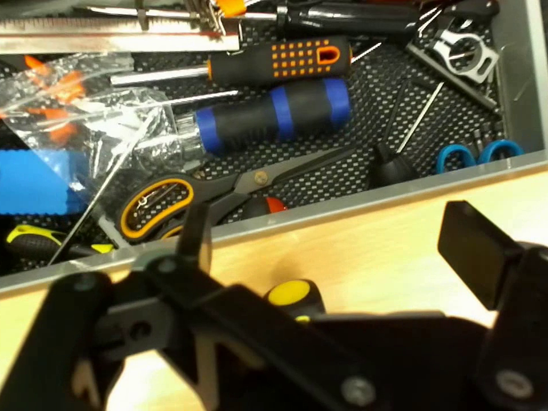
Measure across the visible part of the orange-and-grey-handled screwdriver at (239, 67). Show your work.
Actual size ≈ 18.6 cm
Edge pixels: (111, 84), (350, 53)
Size in pixels = sqrt((350 - 111)^2 + (84 - 53)^2) = 241 px
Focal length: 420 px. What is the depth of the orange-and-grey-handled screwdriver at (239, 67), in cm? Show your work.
Distance = focal length * actual size / size in pixels = 420 * 18.6 / 241 = 32.4 cm
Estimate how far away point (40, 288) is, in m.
0.223
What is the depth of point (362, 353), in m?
0.071
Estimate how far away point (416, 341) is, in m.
0.086
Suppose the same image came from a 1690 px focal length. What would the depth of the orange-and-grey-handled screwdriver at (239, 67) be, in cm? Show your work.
Distance = focal length * actual size / size in pixels = 1690 * 18.6 / 241 = 130.4 cm
